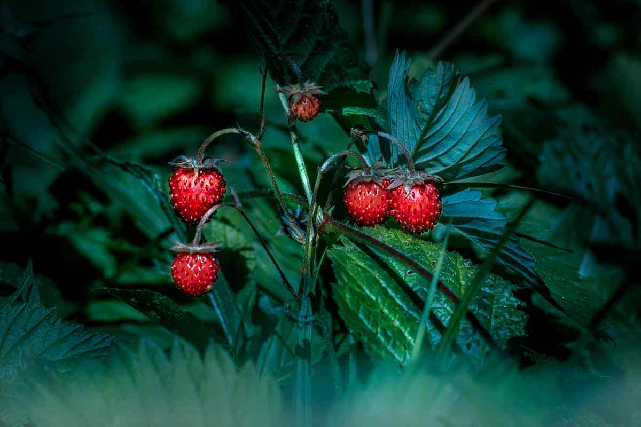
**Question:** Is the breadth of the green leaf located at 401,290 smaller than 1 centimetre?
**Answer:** No.

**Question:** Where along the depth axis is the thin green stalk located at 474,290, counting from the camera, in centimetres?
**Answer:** Approximately 14.5 centimetres.

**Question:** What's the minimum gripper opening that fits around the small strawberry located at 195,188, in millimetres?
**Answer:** Approximately 13 millimetres.

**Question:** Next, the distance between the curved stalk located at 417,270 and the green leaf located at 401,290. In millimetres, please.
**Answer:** Approximately 23 millimetres.

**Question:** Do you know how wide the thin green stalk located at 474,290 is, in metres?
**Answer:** Approximately 0.002 metres.

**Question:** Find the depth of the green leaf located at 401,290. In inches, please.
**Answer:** Approximately 7.1 inches.

